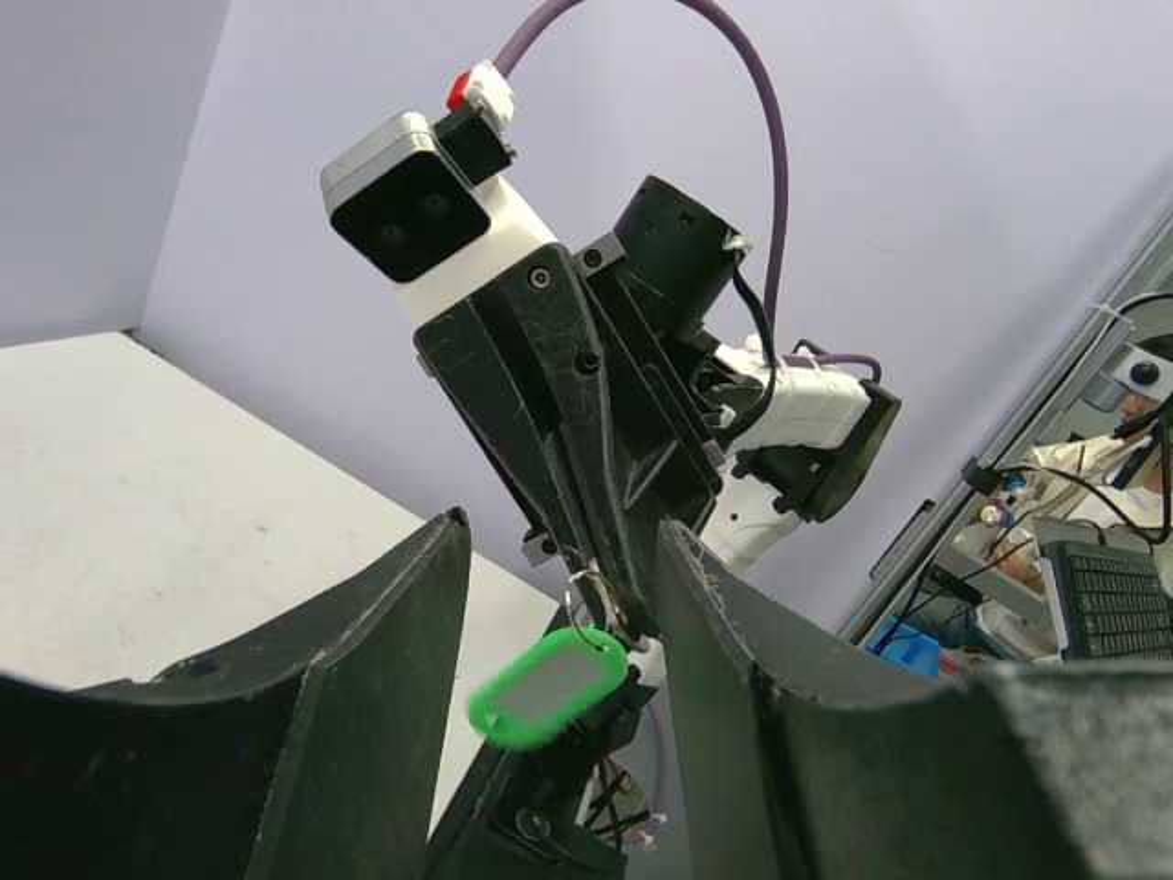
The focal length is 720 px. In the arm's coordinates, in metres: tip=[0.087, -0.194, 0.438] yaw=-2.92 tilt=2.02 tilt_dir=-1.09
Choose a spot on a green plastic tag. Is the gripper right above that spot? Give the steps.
Green plastic tag: pixel (572, 668)
Spot straight below the gripper: below the image
Gap right in the image ≈ 0.018 m
Gap up in the image ≈ 0.000 m
Image right, in the arm's axes = (cos(yaw), sin(yaw)) = (cos(-2.92), sin(-2.92)) = (-0.976, -0.220)
Image up, in the arm's axes = (-sin(yaw), cos(yaw)) = (0.220, -0.976)
Move = gap right × image right + gap up × image up = 0.018 × (-0.976, -0.220) + 0.000 × (0.220, -0.976) = (-0.018, -0.004) m
Goal = tip + move = (0.087, -0.194) + (-0.018, -0.004) = (0.069, -0.198) m
Length of the move = √((-0.018)² + (-0.004)²) = 0.018 m
Lined up (within 0.02 m)? 0.018 < 0.02, so yes
